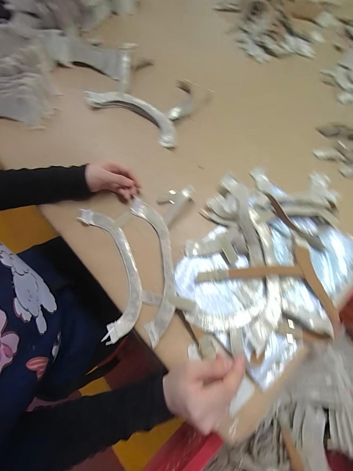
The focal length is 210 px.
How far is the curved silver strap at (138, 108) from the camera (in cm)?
52.9
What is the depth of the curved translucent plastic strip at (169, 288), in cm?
38.4
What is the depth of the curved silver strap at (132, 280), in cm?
39.0
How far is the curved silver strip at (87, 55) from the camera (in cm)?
58.6
